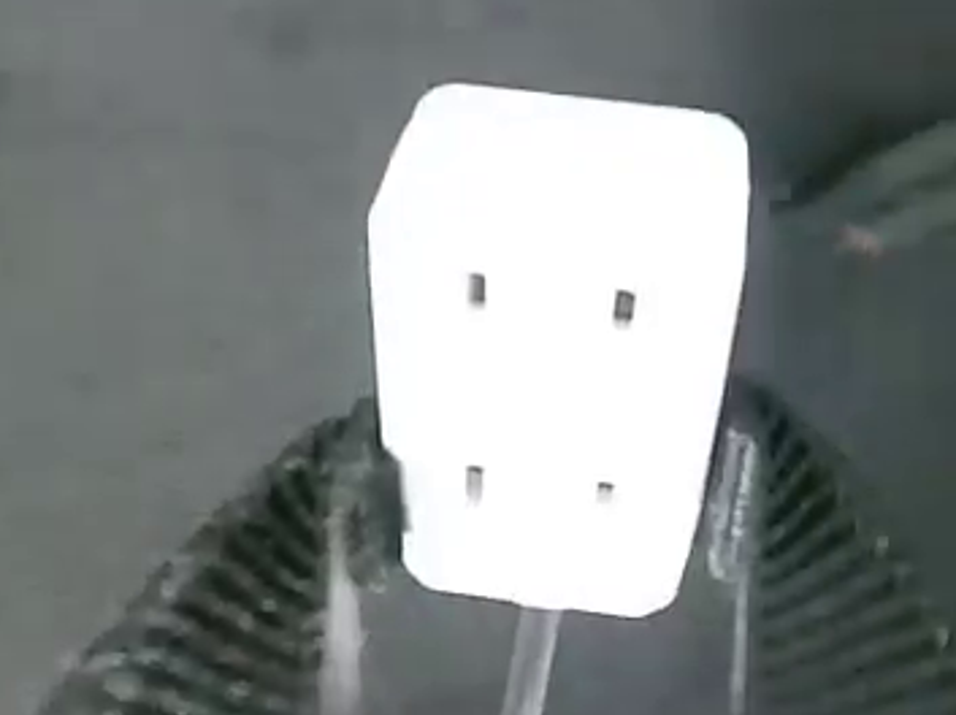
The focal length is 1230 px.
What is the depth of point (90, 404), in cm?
19.3
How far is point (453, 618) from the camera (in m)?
0.210
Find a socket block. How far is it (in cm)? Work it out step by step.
Position in the image: (556, 318)
Edges: (372, 331), (725, 370)
Size in the image = sqrt((725 - 372)^2 + (370 - 331)^2) = 355 px
True size: about 3.3 cm
Distance = focal length * true size / size in the image = 1230 * 3.3 / 355 = 11.4 cm
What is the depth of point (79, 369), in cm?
19.0
